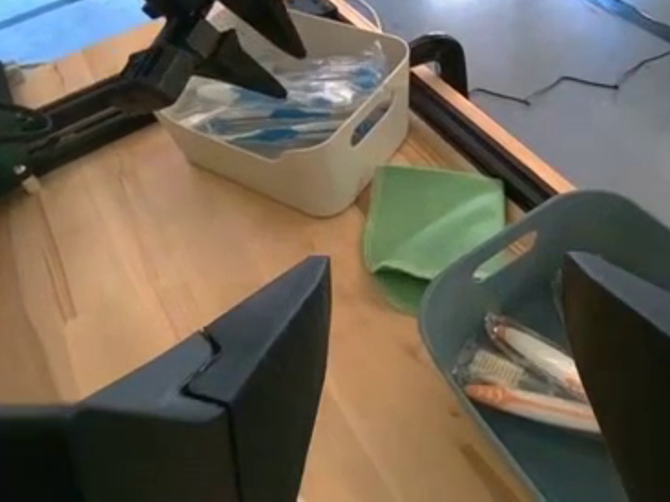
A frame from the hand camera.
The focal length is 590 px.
gripper too close to the grey bin located at <627, 238>. which way should it move sideways, left or right?
=> left
If the robot picked up the green cloth located at <426, 227>, which horizontal direction would it need to carry it to reach the grey bin located at <627, 238>?
=> right
